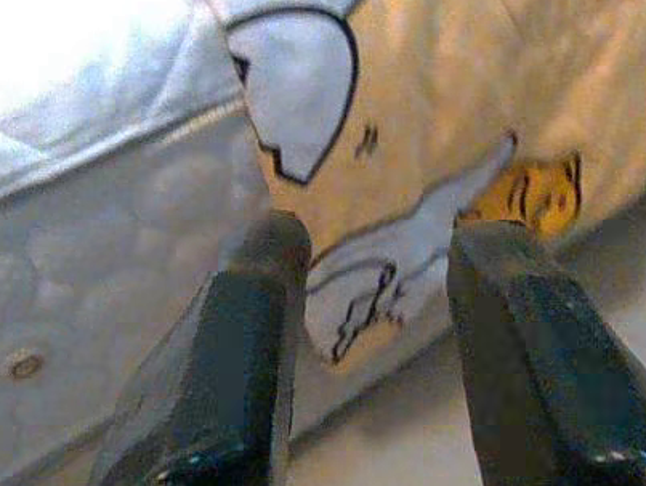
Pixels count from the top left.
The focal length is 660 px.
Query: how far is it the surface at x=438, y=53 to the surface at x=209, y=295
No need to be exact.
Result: It comes to 0.39 m.
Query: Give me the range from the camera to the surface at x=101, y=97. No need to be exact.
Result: Around 0.35 m.
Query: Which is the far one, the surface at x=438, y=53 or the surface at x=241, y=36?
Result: The surface at x=438, y=53, by depth.
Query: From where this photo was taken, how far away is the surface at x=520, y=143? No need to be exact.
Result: The surface at x=520, y=143 sits about 0.54 m away.
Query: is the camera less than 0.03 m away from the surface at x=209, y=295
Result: no
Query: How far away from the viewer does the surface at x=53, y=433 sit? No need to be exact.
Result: Its depth is about 0.46 m.
